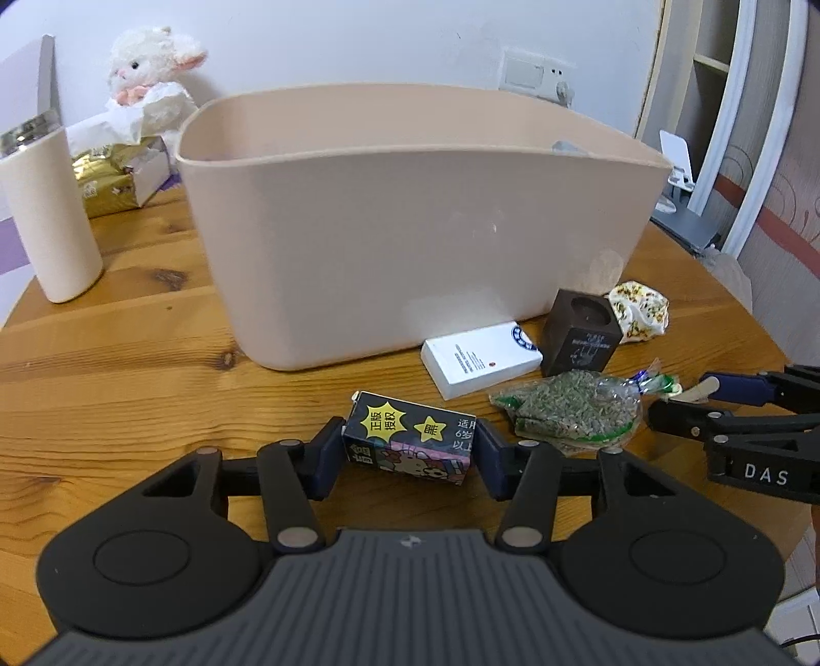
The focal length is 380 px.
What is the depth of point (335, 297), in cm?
16.0
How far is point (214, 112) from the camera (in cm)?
20.9
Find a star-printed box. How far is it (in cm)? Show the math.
Pixel: (408, 444)
Endpoints: (345, 424), (471, 452)
Span in the image = √((471 - 345)² + (452 - 424)²) = 129 px
Real span ≈ 4.7 cm
Distance from the camera = focal length · real span / span in the image = 380 · 4.7 / 129 = 13.8 cm
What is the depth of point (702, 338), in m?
0.246
